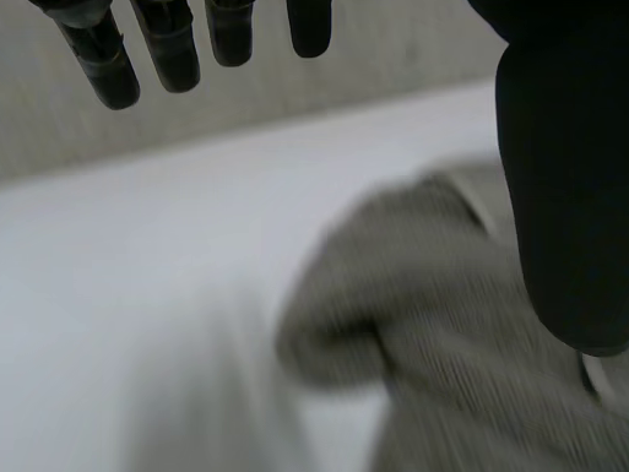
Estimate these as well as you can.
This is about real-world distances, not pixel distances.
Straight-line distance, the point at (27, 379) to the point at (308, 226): 299 millimeters.
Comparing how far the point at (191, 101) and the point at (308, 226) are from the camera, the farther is the point at (191, 101).
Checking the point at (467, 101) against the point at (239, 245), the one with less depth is the point at (239, 245).
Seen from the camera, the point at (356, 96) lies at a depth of 782 millimeters.
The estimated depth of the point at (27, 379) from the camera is 403 millimeters.
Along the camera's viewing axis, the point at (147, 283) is 486 millimeters out.
